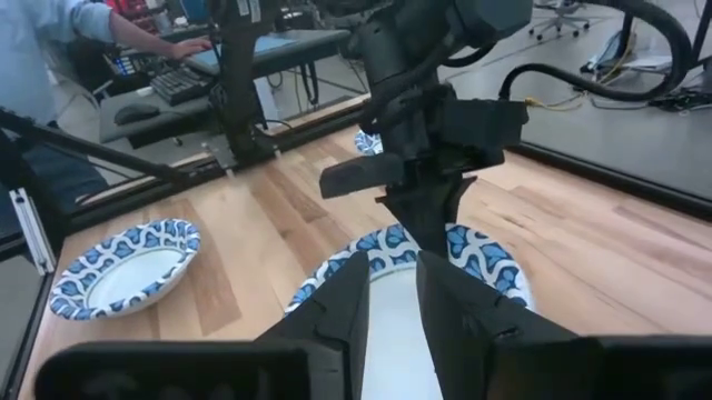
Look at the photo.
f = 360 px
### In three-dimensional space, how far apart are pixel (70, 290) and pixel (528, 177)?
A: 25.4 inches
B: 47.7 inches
A

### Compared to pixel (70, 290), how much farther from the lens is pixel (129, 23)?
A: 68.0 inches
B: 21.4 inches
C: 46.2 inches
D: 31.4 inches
D

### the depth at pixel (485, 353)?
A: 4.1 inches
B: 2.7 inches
B

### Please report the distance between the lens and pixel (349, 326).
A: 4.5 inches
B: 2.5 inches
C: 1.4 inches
B

